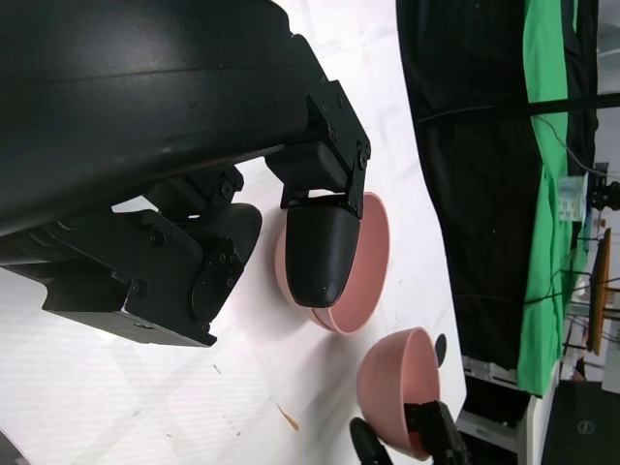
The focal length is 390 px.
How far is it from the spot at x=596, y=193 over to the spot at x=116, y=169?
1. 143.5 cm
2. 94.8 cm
1. 143.5 cm
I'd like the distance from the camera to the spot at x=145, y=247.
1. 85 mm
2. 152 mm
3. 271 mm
1. 85 mm
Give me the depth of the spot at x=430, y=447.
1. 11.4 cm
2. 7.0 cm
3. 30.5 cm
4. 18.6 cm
3. 30.5 cm
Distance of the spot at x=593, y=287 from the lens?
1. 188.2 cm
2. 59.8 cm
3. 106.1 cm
3. 106.1 cm
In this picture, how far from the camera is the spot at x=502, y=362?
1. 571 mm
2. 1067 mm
2. 1067 mm
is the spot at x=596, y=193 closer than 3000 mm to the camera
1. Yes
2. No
1. Yes
